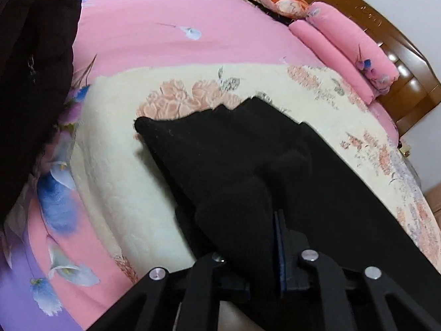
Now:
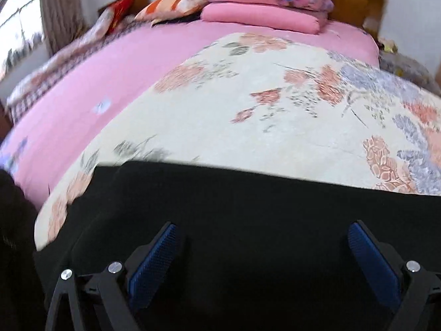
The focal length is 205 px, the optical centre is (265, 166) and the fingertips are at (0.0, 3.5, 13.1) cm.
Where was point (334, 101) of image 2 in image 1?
[385, 172]
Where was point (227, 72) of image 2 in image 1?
[332, 102]
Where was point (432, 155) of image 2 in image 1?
[420, 238]
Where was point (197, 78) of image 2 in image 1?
[315, 90]
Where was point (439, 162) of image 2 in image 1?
[422, 244]
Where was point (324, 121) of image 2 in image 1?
[381, 181]
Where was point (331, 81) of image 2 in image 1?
[385, 158]
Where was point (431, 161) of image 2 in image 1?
[419, 241]
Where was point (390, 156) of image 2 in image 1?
[405, 224]
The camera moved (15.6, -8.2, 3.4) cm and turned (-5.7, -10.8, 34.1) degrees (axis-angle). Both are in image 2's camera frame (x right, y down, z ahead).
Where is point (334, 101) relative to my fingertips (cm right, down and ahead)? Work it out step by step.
In image 1: (385, 172)
Lens distortion: too large to triangulate
Estimated depth ≈ 26.4 cm
Right of the camera ≈ 9.7 cm
Down from the camera ≈ -9.0 cm
Offset = (right, down, depth) − fingertips = (9.7, -9.0, 26.4) − (0.0, 3.5, 13.1) = (9.7, -12.5, 13.3) cm
Would the fingertips close on that exact spot? no
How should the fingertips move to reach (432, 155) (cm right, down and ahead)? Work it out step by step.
In image 1: (420, 238)
Lens distortion: too large to triangulate
Estimated depth ≈ 20.8 cm
Right of the camera ≈ 22.5 cm
Down from the camera ≈ -1.5 cm
Offset = (right, down, depth) − fingertips = (22.5, -1.5, 20.8) − (0.0, 3.5, 13.1) = (22.5, -5.0, 7.7) cm
Would the fingertips close on that exact spot? no
